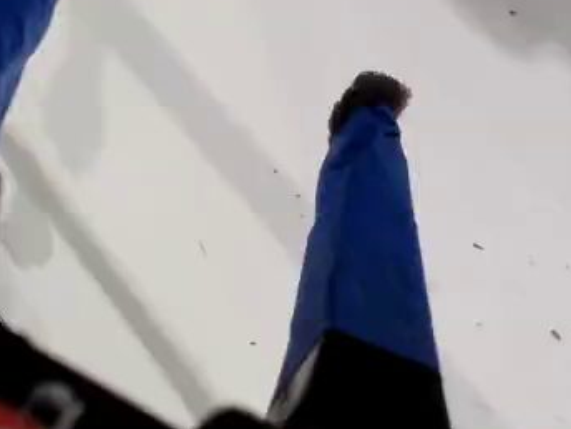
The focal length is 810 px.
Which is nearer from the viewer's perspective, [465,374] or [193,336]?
[465,374]

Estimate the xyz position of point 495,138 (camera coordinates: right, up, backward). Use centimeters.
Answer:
(6.4, 2.3, -24.2)

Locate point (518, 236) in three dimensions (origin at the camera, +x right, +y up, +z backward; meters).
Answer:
(0.074, -0.007, -0.254)

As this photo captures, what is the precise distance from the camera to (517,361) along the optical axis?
10.95 inches

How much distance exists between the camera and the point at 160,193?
1.245 feet

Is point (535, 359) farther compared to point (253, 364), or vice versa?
point (253, 364)

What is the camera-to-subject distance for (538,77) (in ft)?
0.736

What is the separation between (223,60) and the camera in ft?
1.004

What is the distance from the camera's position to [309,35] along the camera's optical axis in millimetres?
270

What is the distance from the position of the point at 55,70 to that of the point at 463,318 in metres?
0.224

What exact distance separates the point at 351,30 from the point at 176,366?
241 millimetres

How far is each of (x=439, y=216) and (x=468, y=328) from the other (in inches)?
1.72

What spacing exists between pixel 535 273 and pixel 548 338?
0.079ft

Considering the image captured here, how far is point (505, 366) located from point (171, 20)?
0.587 feet

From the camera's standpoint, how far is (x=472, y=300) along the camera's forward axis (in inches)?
10.95

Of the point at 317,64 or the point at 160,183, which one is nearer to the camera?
the point at 317,64

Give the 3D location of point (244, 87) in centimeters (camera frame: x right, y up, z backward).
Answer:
(-1.5, 4.8, -30.5)

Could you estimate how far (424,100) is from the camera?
0.828ft

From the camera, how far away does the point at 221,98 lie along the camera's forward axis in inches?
12.47

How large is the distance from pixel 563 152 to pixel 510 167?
1.8 cm

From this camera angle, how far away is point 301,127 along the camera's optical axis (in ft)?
0.965
